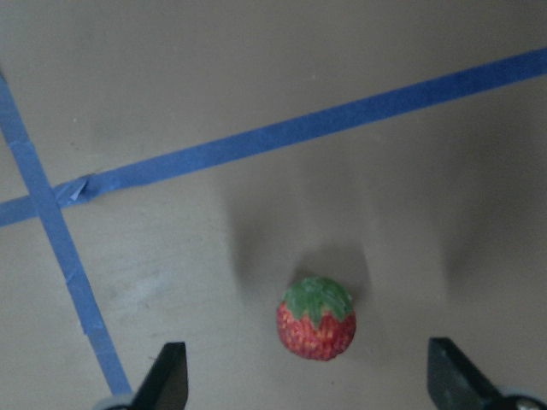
* **gap fingertips the strawberry at pixel (316, 315):** 2.0 cm.
